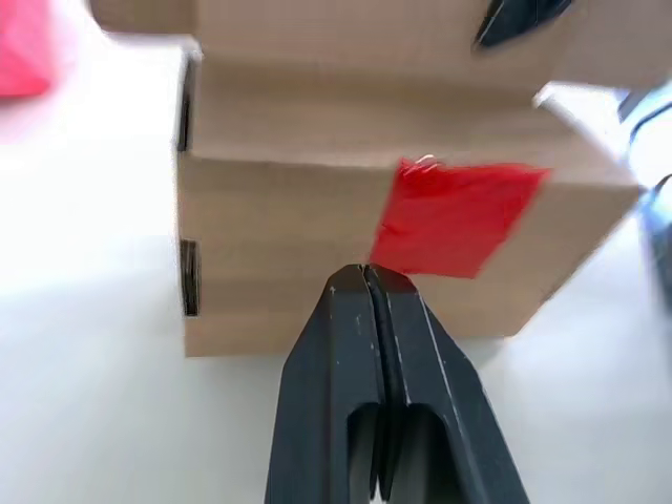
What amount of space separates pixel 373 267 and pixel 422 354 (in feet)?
0.086

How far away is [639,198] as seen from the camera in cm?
11.7

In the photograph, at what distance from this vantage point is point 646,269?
0.226m

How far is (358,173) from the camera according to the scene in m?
0.095

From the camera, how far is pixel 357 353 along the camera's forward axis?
0.062 metres

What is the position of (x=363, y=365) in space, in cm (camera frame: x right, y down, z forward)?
(0.4, 1.6, 6.0)

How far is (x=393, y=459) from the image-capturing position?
61mm

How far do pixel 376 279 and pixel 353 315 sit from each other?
1.4 centimetres

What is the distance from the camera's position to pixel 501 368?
17.2 centimetres

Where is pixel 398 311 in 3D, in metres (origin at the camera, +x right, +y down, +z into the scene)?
(0.011, 0.010, 0.070)

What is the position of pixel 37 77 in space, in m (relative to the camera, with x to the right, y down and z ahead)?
(-0.155, -0.092, 0.212)

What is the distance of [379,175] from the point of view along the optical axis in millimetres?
96

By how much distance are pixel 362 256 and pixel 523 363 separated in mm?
108

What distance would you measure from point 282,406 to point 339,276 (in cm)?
2.9

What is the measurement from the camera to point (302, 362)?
0.064 meters

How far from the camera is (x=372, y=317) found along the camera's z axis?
6.8cm
